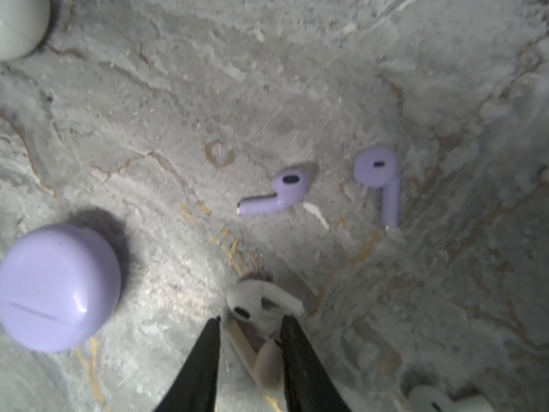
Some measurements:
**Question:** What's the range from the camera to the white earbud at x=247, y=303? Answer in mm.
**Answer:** 91

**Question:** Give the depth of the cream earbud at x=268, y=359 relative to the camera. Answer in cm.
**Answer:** 9.3

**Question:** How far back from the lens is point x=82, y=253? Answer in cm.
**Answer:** 8.6

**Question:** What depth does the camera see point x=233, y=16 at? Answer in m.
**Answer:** 0.103

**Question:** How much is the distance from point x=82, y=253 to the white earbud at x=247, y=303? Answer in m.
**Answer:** 0.069

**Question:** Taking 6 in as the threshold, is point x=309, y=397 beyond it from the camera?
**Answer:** No

